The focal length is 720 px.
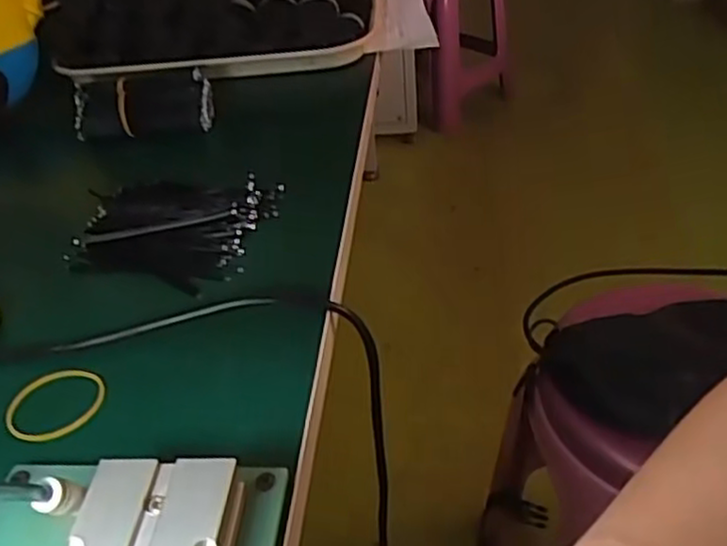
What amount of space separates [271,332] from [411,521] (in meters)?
0.773

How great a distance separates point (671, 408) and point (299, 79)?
1.436 feet

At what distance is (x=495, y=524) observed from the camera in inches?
36.98

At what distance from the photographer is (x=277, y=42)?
23.88 inches

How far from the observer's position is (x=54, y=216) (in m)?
0.659

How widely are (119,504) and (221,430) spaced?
0.250 ft

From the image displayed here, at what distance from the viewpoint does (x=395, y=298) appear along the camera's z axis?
1412 mm

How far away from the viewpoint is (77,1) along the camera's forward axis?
2.044 ft

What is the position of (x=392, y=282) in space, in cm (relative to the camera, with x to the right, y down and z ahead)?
(5.5, 1.9, 139.8)

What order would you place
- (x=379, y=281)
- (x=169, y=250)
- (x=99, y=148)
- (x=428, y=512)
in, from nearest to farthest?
(x=169, y=250), (x=99, y=148), (x=428, y=512), (x=379, y=281)

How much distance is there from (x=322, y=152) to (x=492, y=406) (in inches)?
36.72

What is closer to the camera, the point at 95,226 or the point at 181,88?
the point at 95,226

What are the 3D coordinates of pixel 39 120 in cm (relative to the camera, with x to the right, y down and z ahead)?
(-28.8, -13.5, 64.2)

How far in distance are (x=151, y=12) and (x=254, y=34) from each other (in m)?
0.089

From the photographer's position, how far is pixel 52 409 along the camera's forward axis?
0.347 meters

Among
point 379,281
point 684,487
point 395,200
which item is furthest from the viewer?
point 395,200

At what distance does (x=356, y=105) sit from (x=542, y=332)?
290mm

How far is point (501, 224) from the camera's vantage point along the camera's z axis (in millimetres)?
2016

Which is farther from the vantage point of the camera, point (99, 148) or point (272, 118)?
point (272, 118)

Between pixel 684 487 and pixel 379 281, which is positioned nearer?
pixel 684 487

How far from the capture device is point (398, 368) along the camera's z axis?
1.434 metres

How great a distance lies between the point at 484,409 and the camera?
1495mm

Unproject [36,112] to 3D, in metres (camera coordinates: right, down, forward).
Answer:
(-0.289, -0.142, 0.640)
